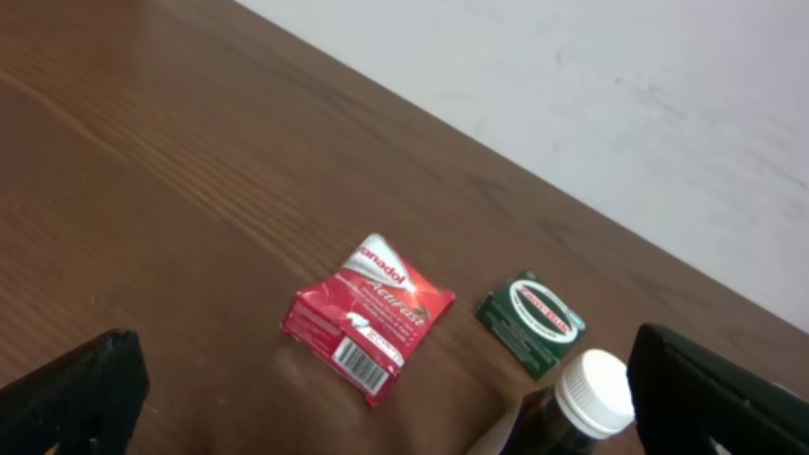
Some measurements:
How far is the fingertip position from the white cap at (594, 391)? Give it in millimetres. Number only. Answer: 148
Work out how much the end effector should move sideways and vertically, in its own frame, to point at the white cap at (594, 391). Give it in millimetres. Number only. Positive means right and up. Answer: [88, -95]
